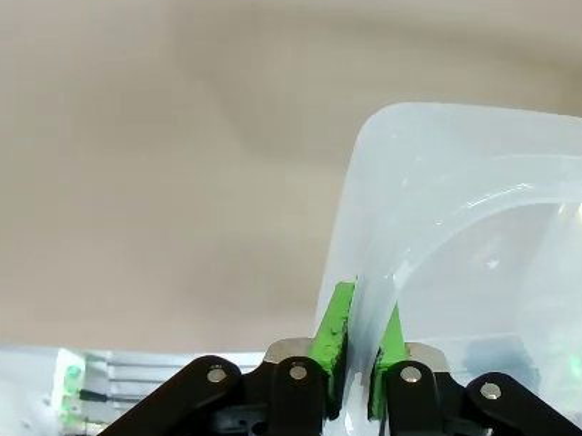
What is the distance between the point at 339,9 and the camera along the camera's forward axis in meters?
0.284

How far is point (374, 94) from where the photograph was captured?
1.041ft

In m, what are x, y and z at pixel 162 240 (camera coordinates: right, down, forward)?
(-0.089, 0.016, 0.347)

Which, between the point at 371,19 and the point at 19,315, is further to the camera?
the point at 19,315

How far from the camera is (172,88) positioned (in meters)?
0.294

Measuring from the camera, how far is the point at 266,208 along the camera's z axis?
34.7 cm

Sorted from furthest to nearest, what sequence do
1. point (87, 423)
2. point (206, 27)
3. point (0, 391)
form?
point (87, 423) > point (0, 391) > point (206, 27)

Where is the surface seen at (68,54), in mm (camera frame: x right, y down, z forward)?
(-131, -93, 272)

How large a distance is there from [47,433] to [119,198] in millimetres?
320

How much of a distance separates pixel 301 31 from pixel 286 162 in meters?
0.086

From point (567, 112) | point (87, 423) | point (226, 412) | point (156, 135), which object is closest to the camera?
point (226, 412)

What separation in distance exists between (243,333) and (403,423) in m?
0.323

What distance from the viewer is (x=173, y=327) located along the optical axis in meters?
0.390

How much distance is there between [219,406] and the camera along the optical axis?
0.337ft

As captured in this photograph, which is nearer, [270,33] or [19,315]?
[270,33]

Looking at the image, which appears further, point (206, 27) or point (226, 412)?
point (206, 27)

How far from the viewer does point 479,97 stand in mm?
330

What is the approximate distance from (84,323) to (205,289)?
102mm

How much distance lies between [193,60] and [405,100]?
13.7 cm

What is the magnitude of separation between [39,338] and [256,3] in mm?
304

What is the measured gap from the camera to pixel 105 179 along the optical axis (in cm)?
31.7

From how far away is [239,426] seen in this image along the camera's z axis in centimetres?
10.7

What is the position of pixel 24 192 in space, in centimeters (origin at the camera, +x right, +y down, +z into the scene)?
(-17.7, -1.5, 31.1)
